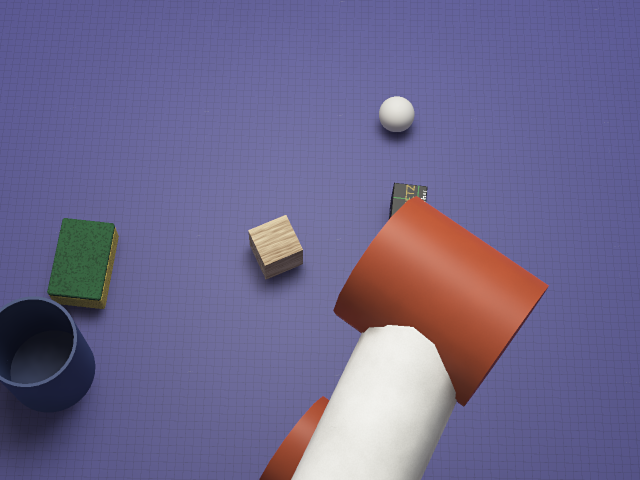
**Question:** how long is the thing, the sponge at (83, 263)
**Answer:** 89 mm

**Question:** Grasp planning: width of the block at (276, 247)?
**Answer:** 47 mm

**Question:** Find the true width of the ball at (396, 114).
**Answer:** 39 mm

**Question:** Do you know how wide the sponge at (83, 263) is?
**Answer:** 60 mm

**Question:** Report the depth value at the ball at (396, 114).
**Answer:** 1222 mm

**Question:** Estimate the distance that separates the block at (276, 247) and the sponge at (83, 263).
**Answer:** 200 mm

